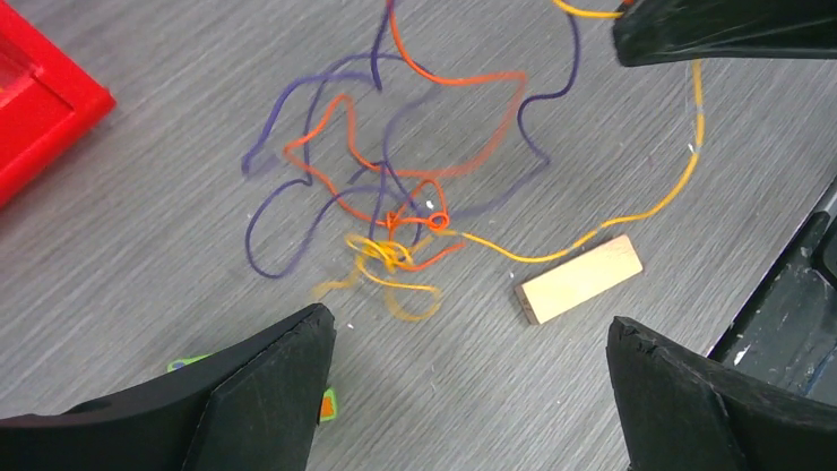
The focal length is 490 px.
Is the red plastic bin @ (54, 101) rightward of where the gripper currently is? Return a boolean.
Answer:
False
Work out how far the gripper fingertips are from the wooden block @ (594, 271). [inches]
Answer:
6.0 inches.
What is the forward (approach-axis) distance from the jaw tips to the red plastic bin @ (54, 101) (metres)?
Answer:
That'd be 0.107 metres.
